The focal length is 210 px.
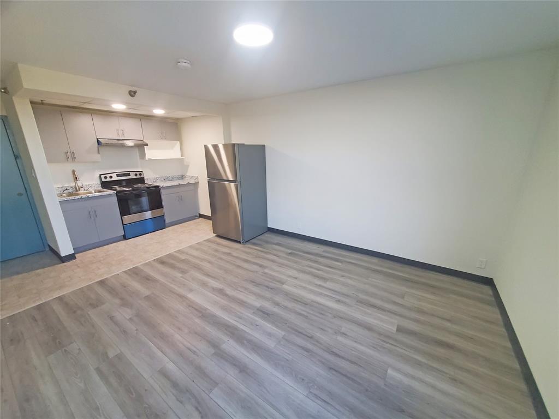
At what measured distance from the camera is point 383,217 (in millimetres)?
3018

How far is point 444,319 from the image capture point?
2.05 m

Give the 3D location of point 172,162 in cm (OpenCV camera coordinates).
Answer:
(-259, -113, 514)

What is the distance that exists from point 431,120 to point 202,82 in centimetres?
287

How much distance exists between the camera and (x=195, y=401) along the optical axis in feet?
4.63

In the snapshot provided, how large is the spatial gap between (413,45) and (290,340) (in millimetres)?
2777

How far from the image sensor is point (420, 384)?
149 cm

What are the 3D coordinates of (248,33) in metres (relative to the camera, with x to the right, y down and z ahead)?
(-0.23, -1.33, 1.60)

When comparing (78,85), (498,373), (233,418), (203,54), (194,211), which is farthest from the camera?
(194,211)

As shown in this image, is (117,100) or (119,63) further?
(117,100)

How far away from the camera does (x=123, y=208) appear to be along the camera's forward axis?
152 inches

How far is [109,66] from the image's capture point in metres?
2.20

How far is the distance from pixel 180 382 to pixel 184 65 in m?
2.78

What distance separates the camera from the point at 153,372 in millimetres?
1597

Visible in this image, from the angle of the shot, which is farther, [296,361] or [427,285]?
[427,285]

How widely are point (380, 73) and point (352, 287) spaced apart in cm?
259

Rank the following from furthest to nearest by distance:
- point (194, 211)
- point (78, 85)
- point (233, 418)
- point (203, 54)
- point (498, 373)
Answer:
point (194, 211) → point (78, 85) → point (203, 54) → point (498, 373) → point (233, 418)

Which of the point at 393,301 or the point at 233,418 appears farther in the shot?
the point at 393,301

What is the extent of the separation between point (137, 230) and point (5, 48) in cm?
297

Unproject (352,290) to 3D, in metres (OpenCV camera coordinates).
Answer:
(0.86, 0.95, 2.50)

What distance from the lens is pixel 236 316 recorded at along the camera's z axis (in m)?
2.14

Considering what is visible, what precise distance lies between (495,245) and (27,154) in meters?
5.94

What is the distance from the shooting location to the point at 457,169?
2.45 m
